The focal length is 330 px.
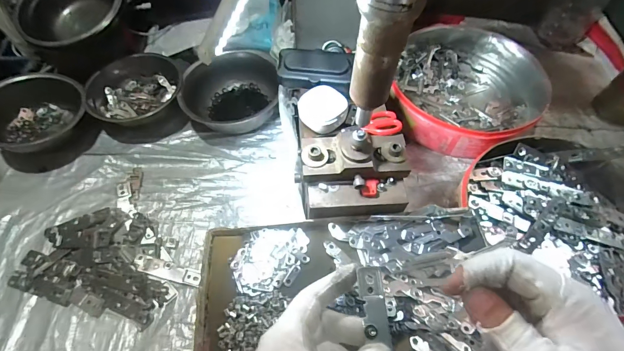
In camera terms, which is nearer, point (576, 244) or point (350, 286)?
point (350, 286)

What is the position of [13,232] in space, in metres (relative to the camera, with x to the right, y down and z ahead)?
(-0.401, 0.077, 0.446)

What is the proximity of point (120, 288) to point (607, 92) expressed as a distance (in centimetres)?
79.5

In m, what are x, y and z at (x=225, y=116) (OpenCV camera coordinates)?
(-0.146, -0.101, 0.562)

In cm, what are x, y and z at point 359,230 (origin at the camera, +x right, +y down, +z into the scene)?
(5.5, 6.2, 38.0)

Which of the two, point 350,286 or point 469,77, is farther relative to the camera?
point 469,77

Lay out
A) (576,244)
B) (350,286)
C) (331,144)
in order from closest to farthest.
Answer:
(350,286)
(331,144)
(576,244)

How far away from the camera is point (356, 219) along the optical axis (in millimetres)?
385

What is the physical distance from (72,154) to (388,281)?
1.652ft

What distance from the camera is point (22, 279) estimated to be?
409mm

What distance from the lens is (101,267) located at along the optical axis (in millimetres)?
409

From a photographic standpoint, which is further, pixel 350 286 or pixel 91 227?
pixel 91 227

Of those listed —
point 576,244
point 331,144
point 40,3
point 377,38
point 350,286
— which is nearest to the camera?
point 377,38

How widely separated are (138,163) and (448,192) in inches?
18.30

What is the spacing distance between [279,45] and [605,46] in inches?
23.76

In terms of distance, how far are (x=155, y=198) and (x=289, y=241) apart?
0.230m

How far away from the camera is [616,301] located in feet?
1.330

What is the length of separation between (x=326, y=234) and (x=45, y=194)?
409 millimetres

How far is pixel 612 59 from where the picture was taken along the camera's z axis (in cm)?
61.1

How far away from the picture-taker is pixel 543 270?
0.633ft

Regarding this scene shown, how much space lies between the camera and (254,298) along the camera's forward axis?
0.338m

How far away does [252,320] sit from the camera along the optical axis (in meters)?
0.315

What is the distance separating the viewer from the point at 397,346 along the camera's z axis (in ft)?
1.051
